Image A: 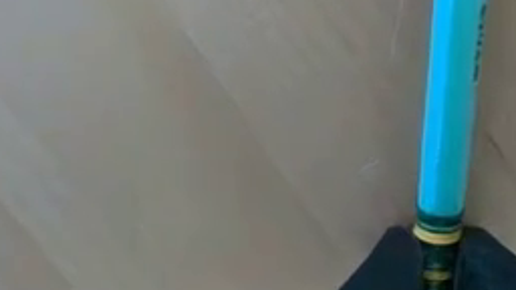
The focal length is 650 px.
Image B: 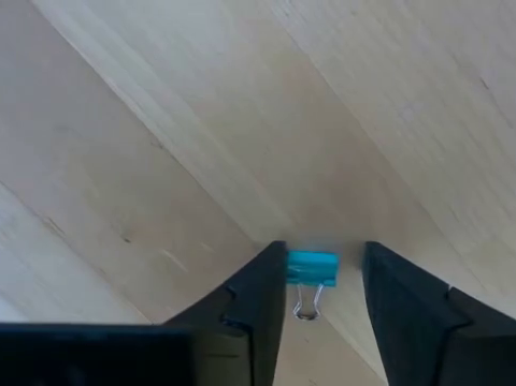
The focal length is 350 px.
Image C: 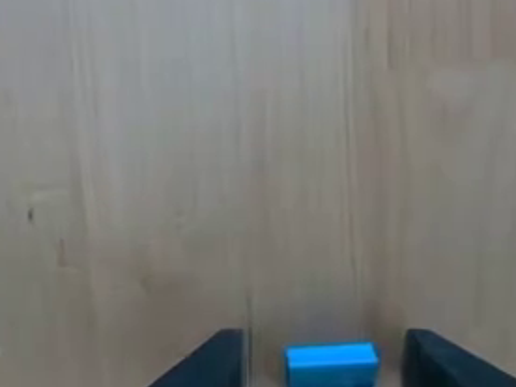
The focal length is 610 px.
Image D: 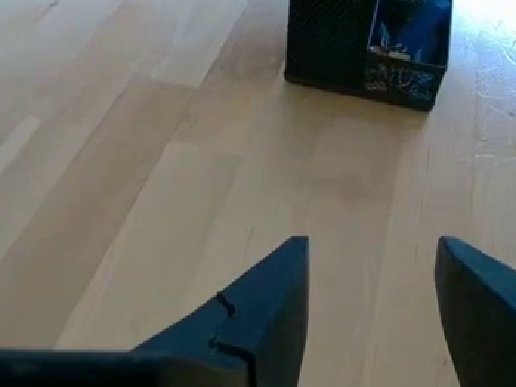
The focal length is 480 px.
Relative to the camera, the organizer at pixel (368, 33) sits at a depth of 278 millimeters.
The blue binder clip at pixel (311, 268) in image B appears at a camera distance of 93 millimeters.
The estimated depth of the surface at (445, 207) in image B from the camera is 87 millimeters.
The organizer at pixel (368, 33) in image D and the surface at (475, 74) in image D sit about 114 millimeters from each other.
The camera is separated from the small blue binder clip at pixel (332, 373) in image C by 102 millimeters.
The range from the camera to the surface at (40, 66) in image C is 101 millimeters.
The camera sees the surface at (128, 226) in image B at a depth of 98 millimeters.
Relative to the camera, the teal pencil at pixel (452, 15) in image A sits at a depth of 85 millimeters.
